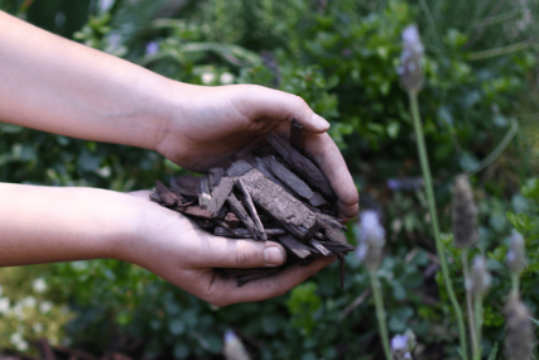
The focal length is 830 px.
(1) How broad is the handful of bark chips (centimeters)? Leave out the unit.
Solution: 12.9
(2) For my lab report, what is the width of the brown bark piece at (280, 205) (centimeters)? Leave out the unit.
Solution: 2.1
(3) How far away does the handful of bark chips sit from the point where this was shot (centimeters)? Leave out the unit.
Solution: 62.6
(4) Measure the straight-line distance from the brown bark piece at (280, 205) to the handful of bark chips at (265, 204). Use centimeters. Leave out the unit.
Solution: 1.2
